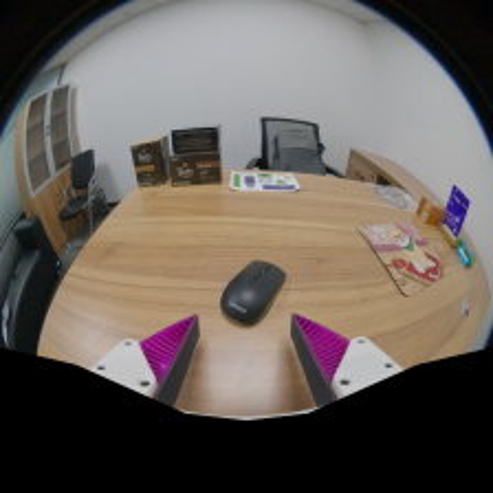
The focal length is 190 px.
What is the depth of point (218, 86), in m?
1.147
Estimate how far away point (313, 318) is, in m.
0.234
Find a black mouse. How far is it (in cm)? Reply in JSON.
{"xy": [247, 296], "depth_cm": 22.8}
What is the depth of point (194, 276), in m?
0.284
